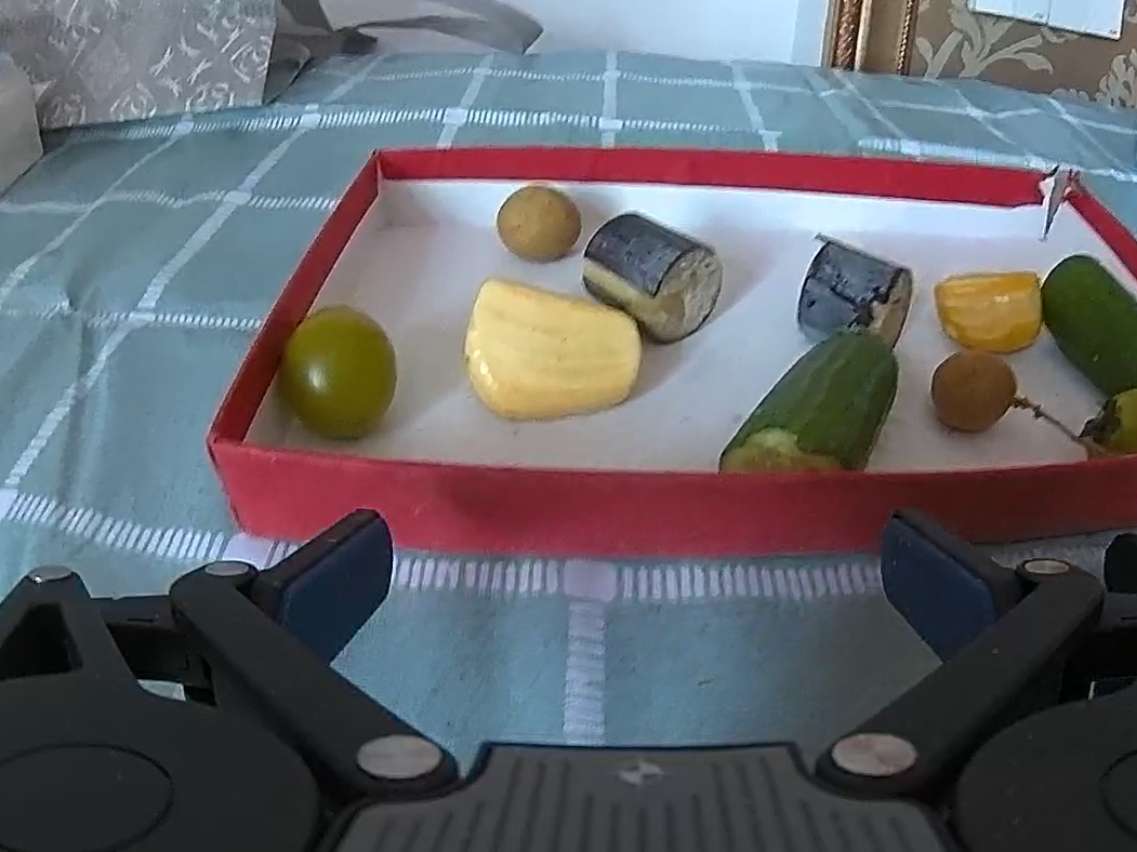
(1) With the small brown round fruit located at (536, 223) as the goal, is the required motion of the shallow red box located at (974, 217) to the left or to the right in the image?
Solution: left
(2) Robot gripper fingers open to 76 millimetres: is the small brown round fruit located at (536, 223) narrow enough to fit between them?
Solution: yes
